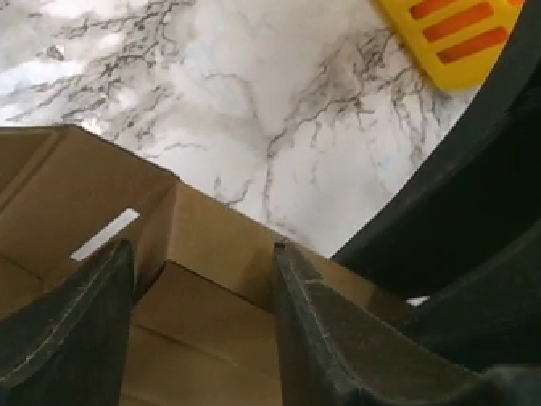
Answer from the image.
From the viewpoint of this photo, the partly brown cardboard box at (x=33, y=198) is 0.156 m away.
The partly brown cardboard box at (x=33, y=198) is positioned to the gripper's left.
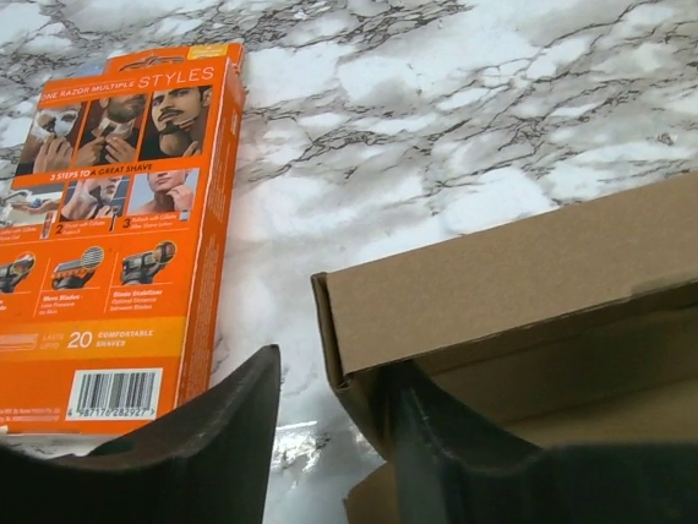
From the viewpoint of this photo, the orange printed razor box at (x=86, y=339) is 0.179 m away.
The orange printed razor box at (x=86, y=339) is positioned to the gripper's left.
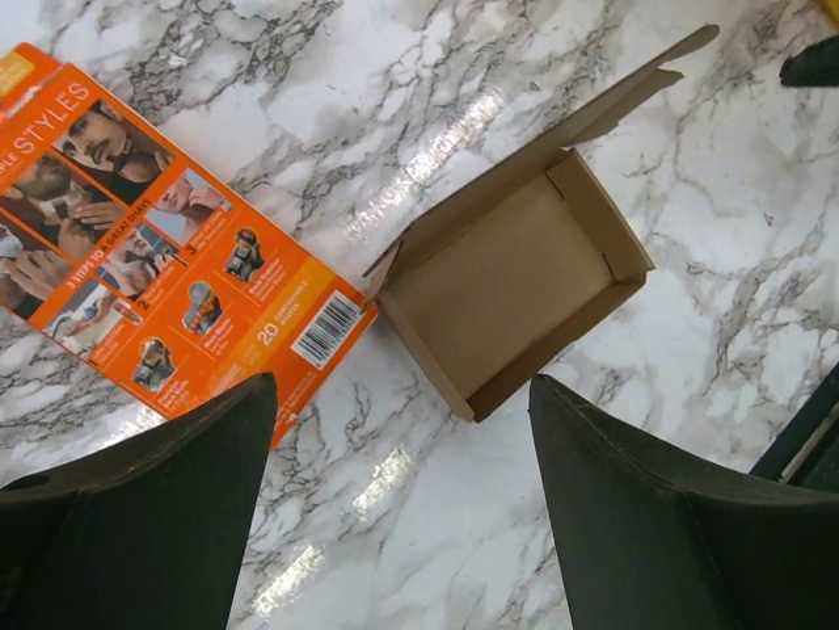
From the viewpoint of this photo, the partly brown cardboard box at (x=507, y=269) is 0.292 m away.
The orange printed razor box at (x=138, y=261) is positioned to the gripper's left.
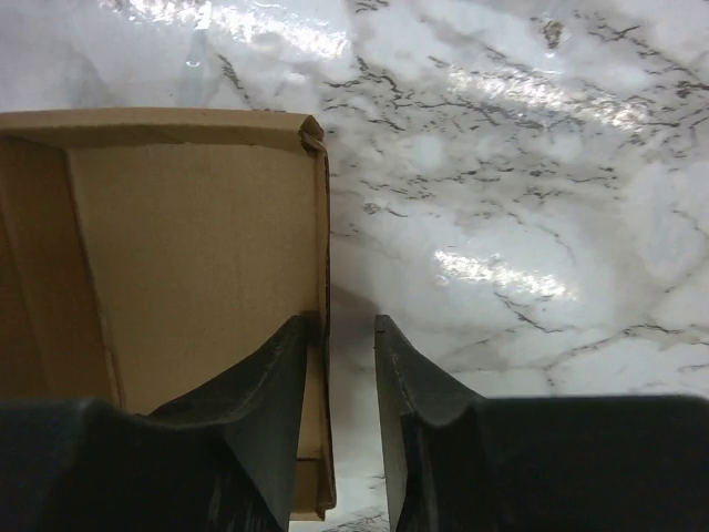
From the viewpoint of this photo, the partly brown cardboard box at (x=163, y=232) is 0.141 m away.
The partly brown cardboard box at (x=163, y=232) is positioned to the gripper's left.
